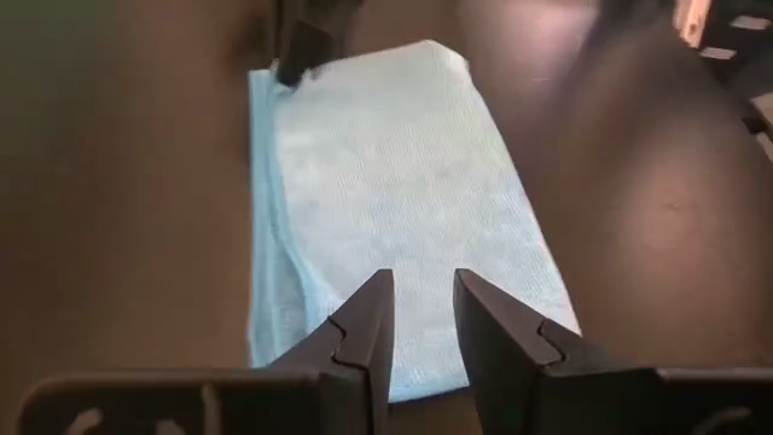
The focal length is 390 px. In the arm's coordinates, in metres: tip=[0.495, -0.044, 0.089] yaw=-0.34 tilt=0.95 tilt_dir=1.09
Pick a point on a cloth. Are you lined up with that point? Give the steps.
Cloth: at (388, 189)
Where the gripper would land if lowered straight down: (375, 364)
Error right in the image ≈ 0.004 m
Error up in the image ≈ 0.099 m
Image right, in the arm's axes = (cos(yaw), sin(yaw)) = (cos(-0.34), sin(-0.34)) = (0.943, -0.333)
Image up, in the arm's axes = (-sin(yaw), cos(yaw)) = (0.333, 0.943)
Move = error right × image right + error up × image up = 0.004 × (0.943, -0.333) + 0.099 × (0.333, 0.943) = (0.037, 0.092) m
Target = tip + move = (0.495, -0.044) + (0.037, 0.092) = (0.532, 0.048) m
Distance to move = √(0.037² + 0.092²) = 0.099 m
Lined up (within 0.02 m)? 0.099 ≥ 0.02, so no
